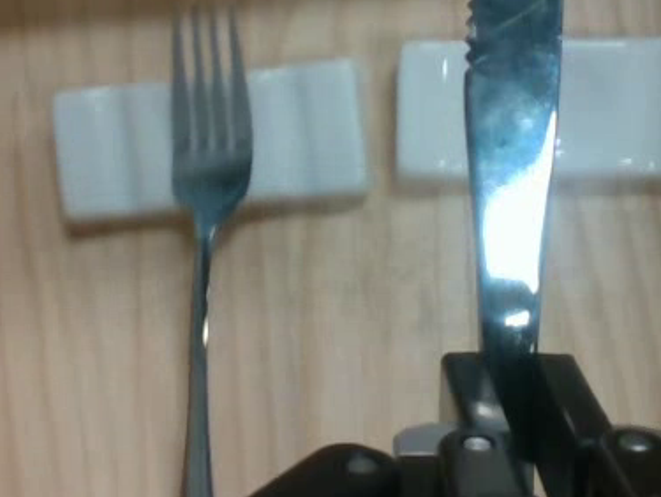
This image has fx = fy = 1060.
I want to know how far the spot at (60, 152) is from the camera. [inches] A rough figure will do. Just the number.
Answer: 15
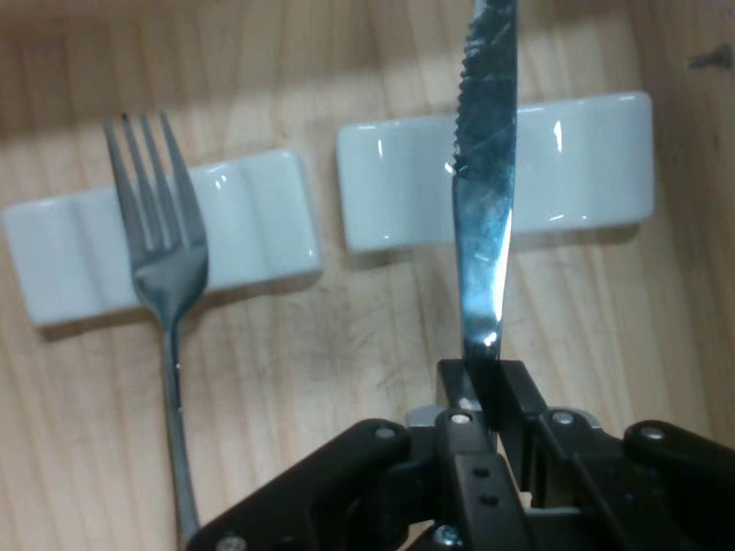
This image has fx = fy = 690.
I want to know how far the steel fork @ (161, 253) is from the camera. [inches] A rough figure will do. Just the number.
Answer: 10
